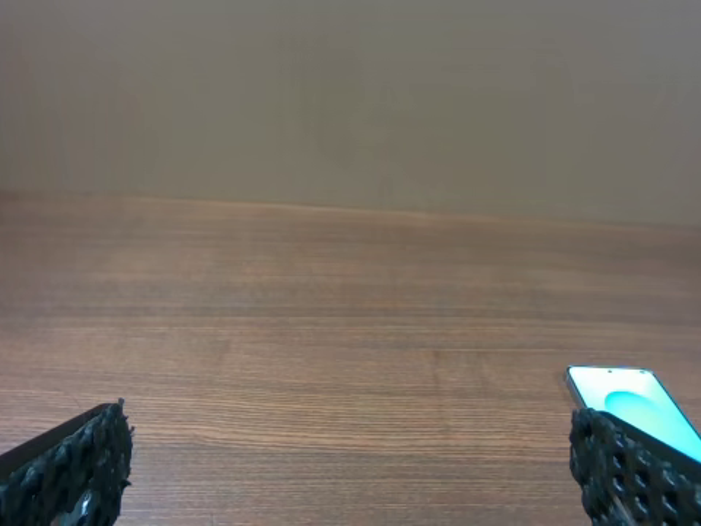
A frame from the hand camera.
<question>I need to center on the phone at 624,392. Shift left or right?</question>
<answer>From what I can see, right.</answer>
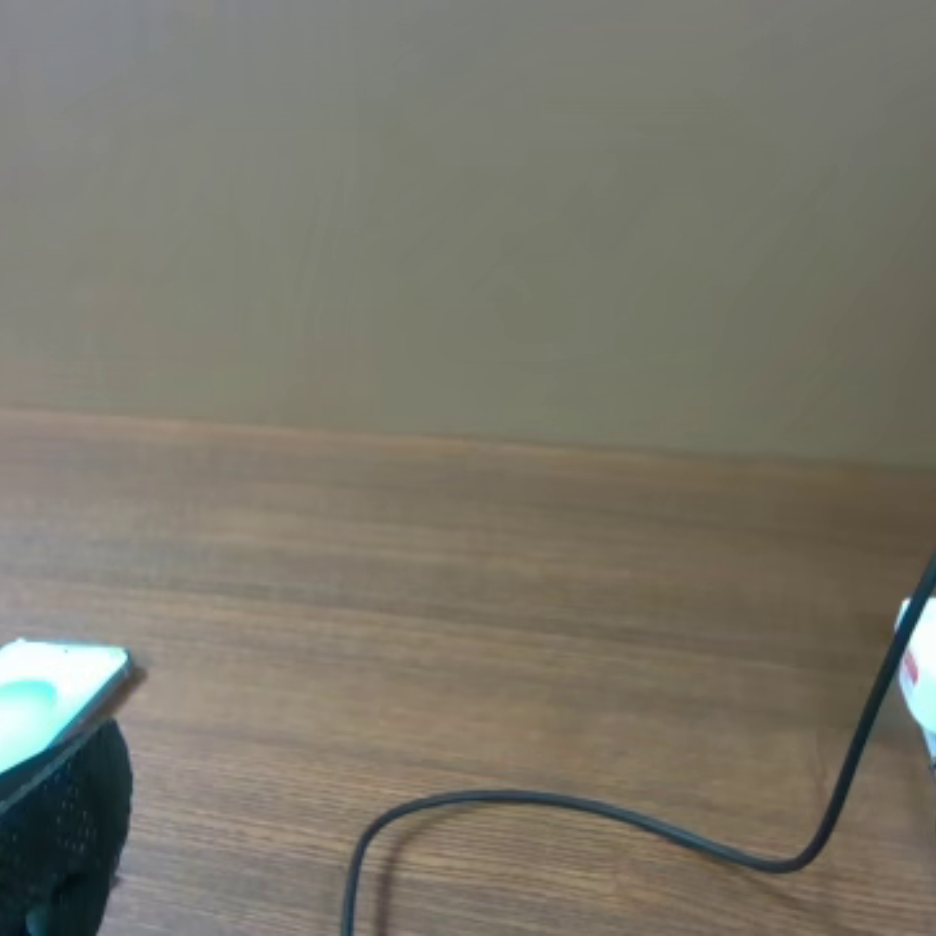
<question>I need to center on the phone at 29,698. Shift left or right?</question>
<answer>From what I can see, left.</answer>
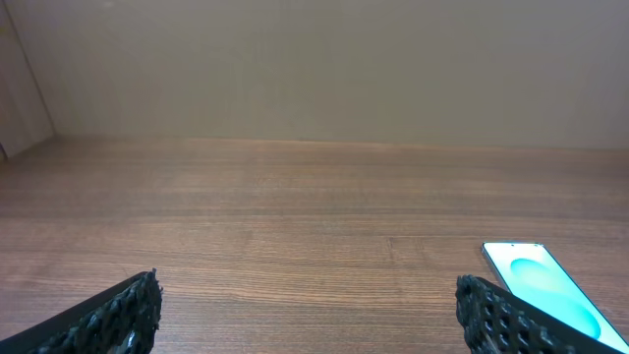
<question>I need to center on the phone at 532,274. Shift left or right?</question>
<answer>From what I can see, right.</answer>
